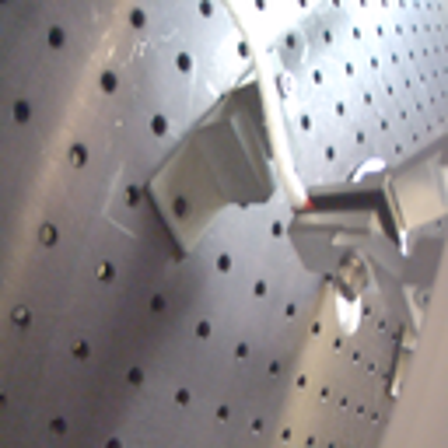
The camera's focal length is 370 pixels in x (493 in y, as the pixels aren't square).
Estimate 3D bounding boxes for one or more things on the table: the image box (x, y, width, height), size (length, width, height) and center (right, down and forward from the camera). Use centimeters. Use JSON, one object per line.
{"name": "gray metal bracket", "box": [147, 80, 129, 172], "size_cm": [5.4, 3.0, 2.9], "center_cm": [0.0, -1.7, 15.0]}

